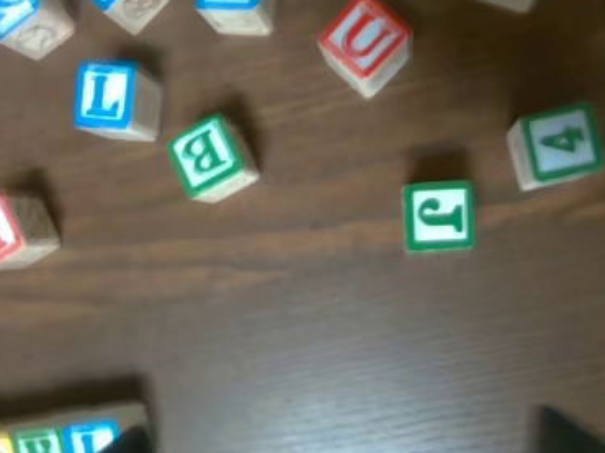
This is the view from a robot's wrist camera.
<question>How wide should I open the fingers to get around the green-lettered cube at column 439, row 203? Round it. Say it as you would aloud.</question>
<answer>Three centimetres.</answer>
